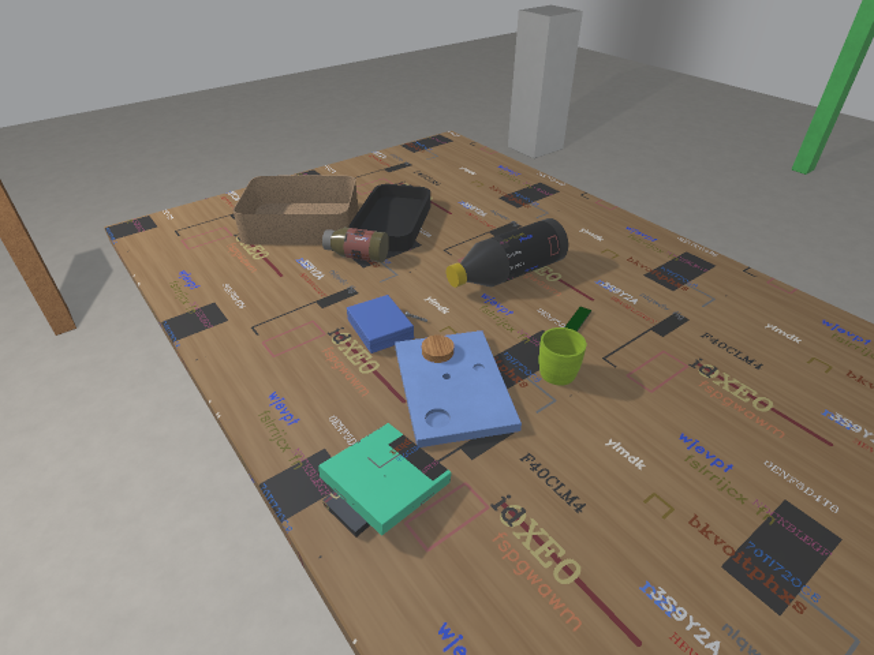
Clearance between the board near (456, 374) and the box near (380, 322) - 6 millimetres
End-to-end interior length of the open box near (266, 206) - 170 millimetres
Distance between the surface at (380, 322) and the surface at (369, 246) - 162 millimetres
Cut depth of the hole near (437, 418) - 6 millimetres
